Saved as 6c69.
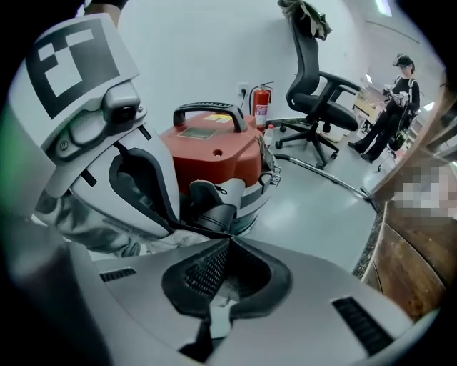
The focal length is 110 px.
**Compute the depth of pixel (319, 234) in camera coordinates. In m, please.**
Pixel (319, 234) is at a depth of 0.416 m.

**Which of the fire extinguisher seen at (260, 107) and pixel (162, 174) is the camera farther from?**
Of the fire extinguisher seen at (260, 107) and pixel (162, 174), the one with the larger depth is the fire extinguisher seen at (260, 107).

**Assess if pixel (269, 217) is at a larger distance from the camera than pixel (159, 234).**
Yes.

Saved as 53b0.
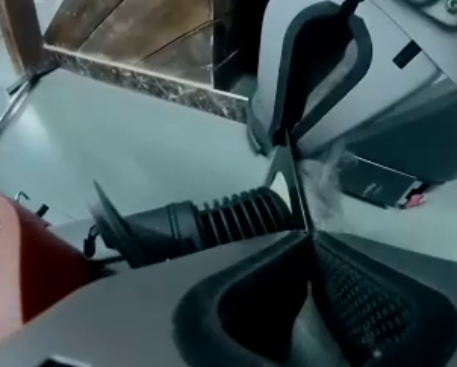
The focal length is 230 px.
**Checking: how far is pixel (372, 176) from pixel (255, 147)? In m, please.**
A straight line from pixel (372, 176) to pixel (255, 147) would be 0.325 m long.

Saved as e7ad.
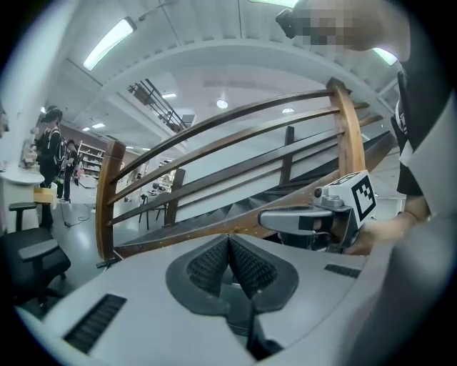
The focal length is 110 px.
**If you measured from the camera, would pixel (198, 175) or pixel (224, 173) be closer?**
Between pixel (198, 175) and pixel (224, 173), the lens is nearest to pixel (224, 173).

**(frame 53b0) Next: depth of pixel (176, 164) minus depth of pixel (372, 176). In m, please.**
Compared with pixel (372, 176), pixel (176, 164) is farther from the lens by 0.191 m.

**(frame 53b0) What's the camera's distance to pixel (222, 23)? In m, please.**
From where the picture was taken, pixel (222, 23) is about 0.526 m away.

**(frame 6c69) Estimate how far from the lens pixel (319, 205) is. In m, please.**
The camera sees pixel (319, 205) at a depth of 0.511 m.

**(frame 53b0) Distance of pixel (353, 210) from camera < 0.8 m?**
Yes.

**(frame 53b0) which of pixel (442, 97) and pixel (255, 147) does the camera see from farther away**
Of pixel (442, 97) and pixel (255, 147), the one sitting further away is pixel (255, 147).

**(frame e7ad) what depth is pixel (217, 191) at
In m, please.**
The depth of pixel (217, 191) is 2.210 m.

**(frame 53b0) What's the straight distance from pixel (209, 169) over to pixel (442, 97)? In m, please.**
The segment joining pixel (209, 169) and pixel (442, 97) has a length of 0.539 m.

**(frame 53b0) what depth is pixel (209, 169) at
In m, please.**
The distance from the camera to pixel (209, 169) is 0.607 m.

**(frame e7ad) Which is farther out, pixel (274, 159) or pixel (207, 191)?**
Between pixel (207, 191) and pixel (274, 159), the one that lies farther from the camera is pixel (207, 191).

